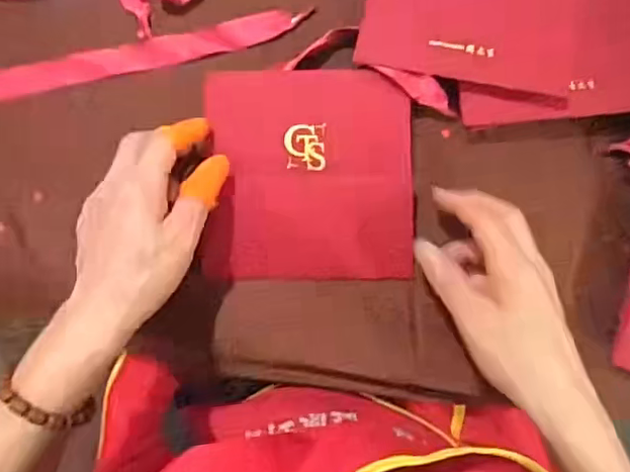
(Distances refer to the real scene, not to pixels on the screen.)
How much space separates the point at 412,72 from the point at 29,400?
0.289m

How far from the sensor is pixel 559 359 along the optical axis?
0.311 meters

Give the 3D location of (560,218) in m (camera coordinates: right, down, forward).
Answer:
(0.170, -0.012, 0.391)

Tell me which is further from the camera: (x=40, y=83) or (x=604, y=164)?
(x=40, y=83)

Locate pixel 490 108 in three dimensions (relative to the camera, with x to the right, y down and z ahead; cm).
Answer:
(11.9, -8.6, 37.7)

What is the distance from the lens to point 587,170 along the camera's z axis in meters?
0.378

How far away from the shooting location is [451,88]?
0.378 meters

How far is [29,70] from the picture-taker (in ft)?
1.360

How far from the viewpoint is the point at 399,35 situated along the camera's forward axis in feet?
1.227

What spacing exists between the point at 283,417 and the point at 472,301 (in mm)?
184

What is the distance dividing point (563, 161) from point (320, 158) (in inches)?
6.47

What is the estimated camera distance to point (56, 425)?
0.313 metres

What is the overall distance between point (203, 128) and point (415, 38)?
0.153 meters

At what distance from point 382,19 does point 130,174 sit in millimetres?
189

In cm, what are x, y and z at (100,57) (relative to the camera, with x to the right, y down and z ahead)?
(-15.5, -13.1, 42.1)

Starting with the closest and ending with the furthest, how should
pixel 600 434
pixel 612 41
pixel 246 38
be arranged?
pixel 600 434 → pixel 612 41 → pixel 246 38

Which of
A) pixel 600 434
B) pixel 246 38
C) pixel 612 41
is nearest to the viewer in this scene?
pixel 600 434

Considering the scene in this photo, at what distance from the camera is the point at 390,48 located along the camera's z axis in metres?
0.375

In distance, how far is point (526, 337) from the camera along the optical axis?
307 millimetres

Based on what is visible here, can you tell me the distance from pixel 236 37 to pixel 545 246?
26.2 centimetres

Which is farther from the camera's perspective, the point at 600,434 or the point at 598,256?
the point at 598,256

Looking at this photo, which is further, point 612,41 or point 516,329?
point 612,41

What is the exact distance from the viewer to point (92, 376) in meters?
0.319
